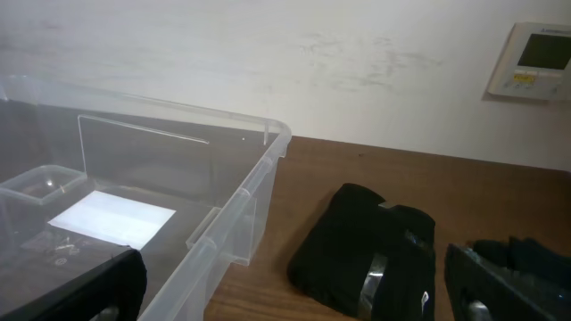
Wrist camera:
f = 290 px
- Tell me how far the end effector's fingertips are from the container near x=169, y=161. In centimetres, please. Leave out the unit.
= 33.9
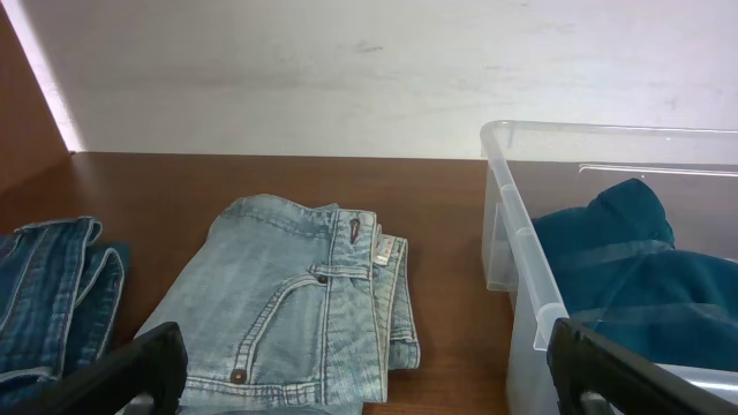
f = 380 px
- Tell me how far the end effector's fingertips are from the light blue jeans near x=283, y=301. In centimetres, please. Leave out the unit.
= 21.7
